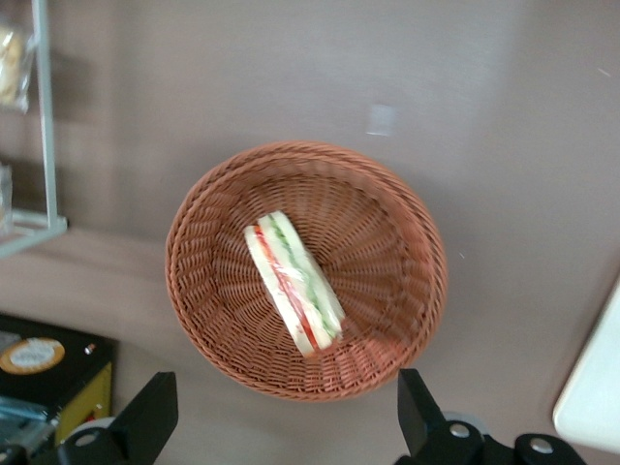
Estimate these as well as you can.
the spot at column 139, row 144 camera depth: 424 mm
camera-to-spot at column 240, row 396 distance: 514 mm
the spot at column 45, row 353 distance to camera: 454 mm
